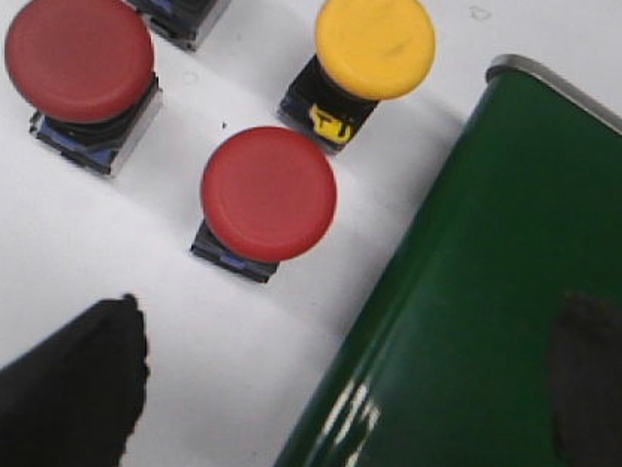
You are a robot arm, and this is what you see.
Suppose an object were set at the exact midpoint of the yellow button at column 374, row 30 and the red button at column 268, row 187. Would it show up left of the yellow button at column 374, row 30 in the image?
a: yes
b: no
a: yes
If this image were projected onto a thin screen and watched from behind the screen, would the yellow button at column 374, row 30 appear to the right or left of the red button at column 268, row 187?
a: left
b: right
a: left
